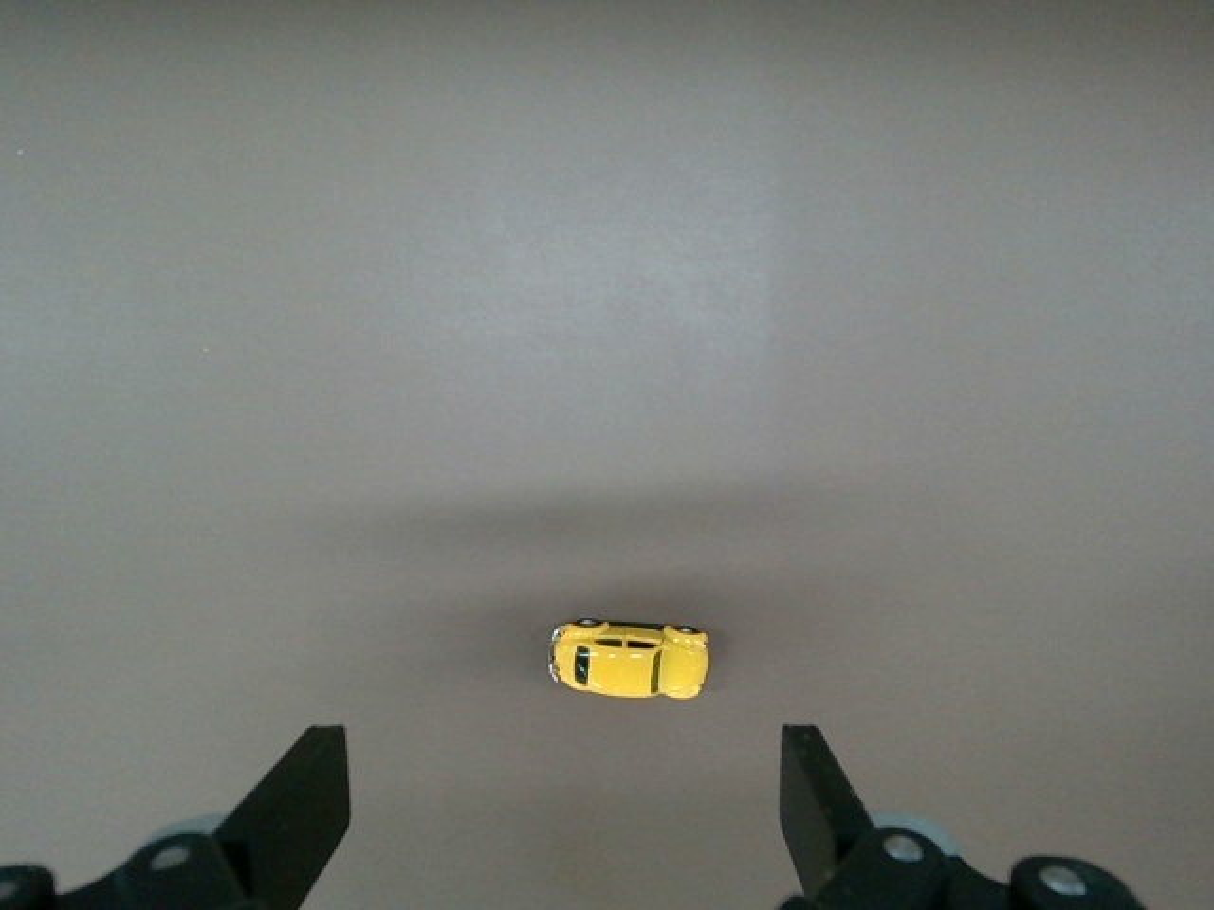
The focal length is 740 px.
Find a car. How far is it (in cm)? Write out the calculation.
Pixel: (604, 658)
Edges: (548, 653), (707, 665)
Size in pixels = sqrt((707 - 548)^2 + (665 - 653)^2) = 159 px
Physical size ≈ 10.7 cm
Depth = focal length * physical size / size in pixels = 740 * 10.7 / 159 = 49.8 cm
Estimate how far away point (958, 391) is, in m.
0.499
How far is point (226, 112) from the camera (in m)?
0.475
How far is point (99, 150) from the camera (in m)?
0.478
